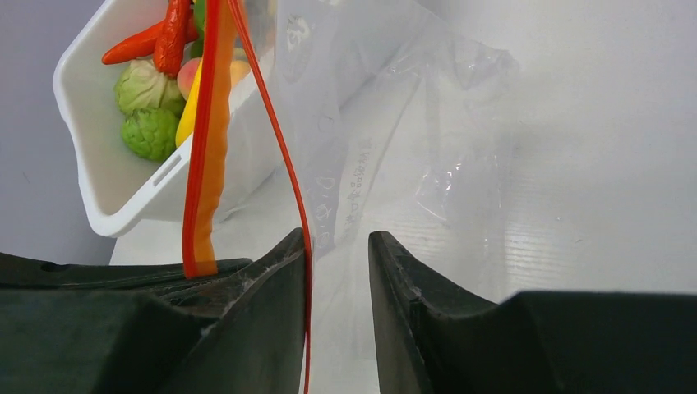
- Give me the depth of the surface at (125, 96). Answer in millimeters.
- 477 mm
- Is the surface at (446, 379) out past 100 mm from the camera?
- no
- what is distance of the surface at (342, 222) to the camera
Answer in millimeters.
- 396 mm
